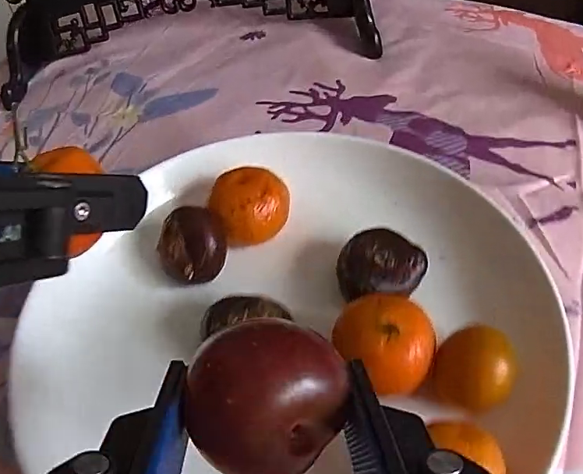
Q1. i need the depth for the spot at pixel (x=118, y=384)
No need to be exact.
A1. Roughly 8 in from the viewpoint.

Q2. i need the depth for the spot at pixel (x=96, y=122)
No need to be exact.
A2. Roughly 15 in from the viewpoint.

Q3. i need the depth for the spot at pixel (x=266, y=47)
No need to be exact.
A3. Roughly 17 in from the viewpoint.

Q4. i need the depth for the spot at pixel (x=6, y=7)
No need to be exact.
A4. Roughly 45 in from the viewpoint.

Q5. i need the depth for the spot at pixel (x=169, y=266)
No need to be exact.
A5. Roughly 9 in from the viewpoint.

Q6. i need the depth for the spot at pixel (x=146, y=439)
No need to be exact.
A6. Roughly 3 in from the viewpoint.

